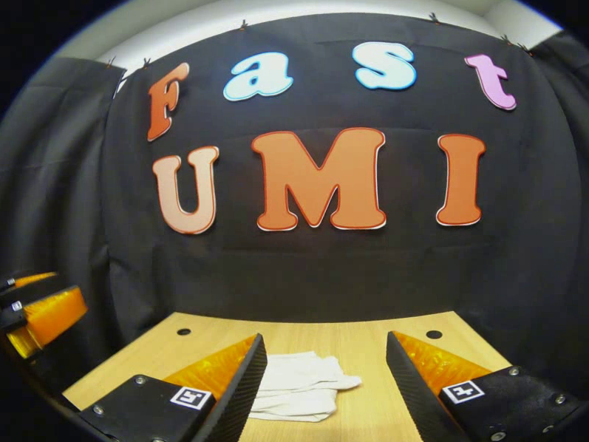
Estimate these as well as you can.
[INFO] distance between point (429, 94) and point (225, 273) (centimetres): 88.0
[INFO] farther from camera (point (437, 344) vs point (216, 269)): point (216, 269)
[INFO] Distance (point (230, 156), point (437, 344)) (centimetres): 82.4
[INFO] lens-to-point (174, 338) distance (centimetres): 62.0
[INFO] farther item, point (225, 273) vs point (429, 94): point (225, 273)
[INFO] distance point (174, 338) to point (216, 269) (centimetres): 31.3
